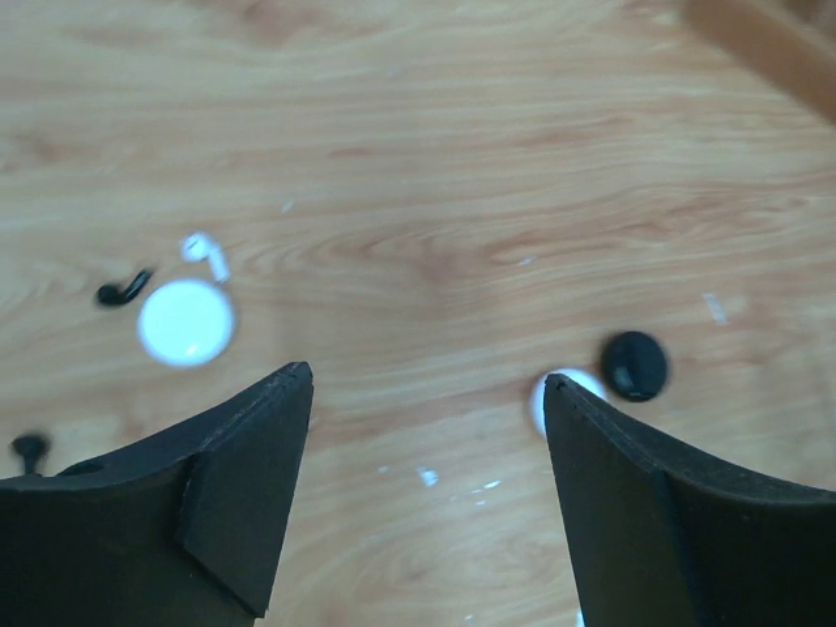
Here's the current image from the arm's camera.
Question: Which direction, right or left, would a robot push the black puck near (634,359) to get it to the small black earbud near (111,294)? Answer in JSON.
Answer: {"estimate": "left"}

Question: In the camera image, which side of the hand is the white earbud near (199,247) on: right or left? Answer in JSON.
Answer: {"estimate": "left"}

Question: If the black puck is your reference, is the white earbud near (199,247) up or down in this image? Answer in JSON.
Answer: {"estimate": "up"}

